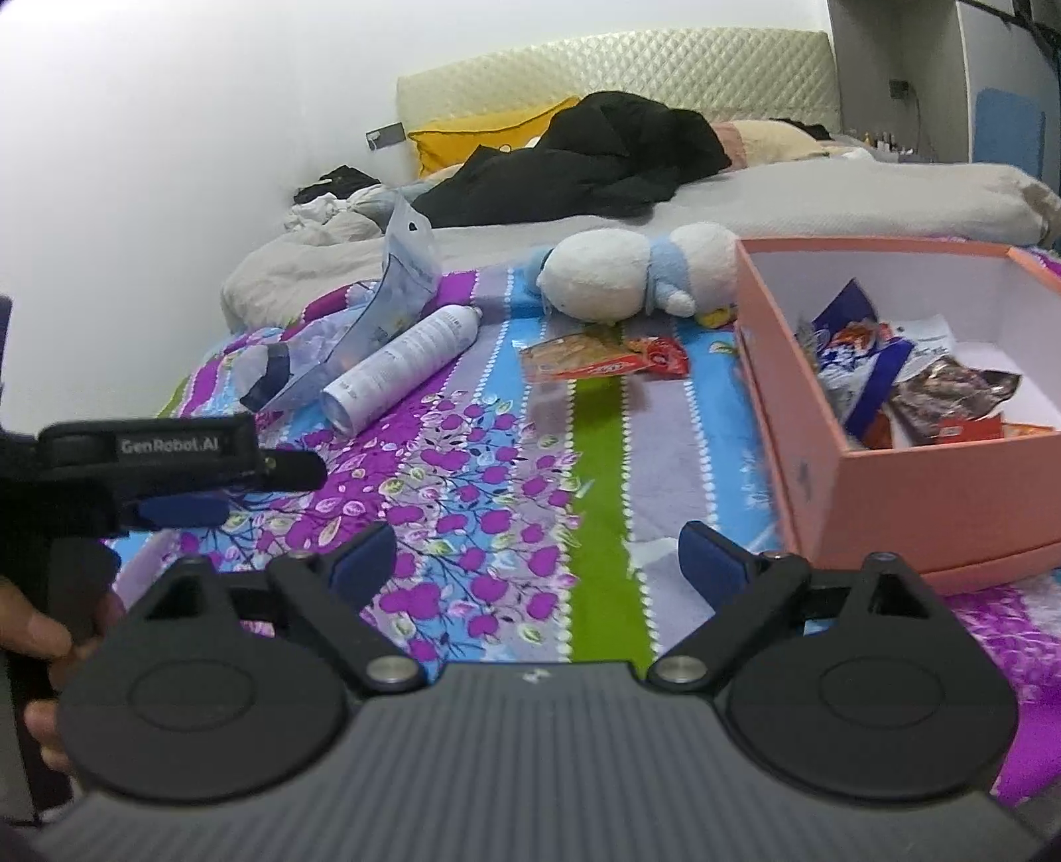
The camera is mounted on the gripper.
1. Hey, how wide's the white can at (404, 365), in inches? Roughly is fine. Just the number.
2
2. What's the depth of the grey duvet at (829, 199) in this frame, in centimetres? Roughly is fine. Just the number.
65
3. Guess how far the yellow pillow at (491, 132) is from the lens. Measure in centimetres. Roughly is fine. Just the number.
161
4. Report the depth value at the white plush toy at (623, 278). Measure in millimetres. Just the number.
491
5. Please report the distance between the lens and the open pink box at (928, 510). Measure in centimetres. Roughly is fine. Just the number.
17
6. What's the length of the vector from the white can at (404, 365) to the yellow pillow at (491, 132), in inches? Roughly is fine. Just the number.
58
